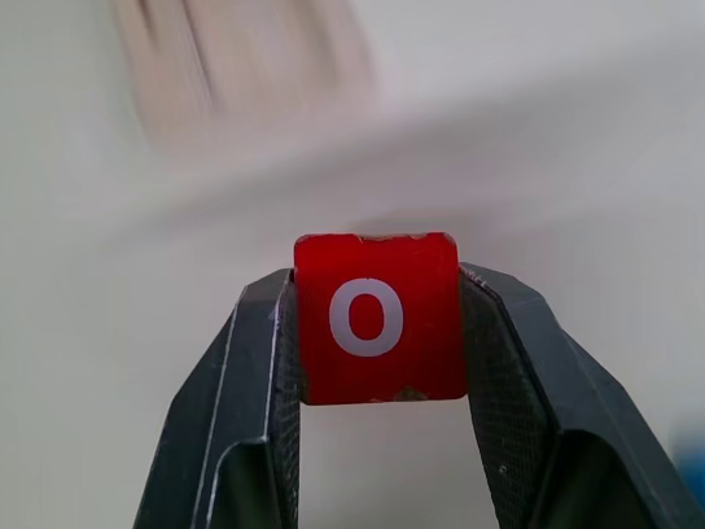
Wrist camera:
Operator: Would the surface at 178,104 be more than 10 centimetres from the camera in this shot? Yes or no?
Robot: yes
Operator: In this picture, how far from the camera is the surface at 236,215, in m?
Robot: 0.124 metres from the camera.
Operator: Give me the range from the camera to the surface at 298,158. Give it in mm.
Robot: 129 millimetres or so.
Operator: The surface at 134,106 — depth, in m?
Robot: The camera is 0.131 metres from the surface at 134,106.
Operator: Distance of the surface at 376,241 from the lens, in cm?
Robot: About 9.5 centimetres from the camera.
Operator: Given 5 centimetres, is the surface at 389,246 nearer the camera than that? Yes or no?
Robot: no
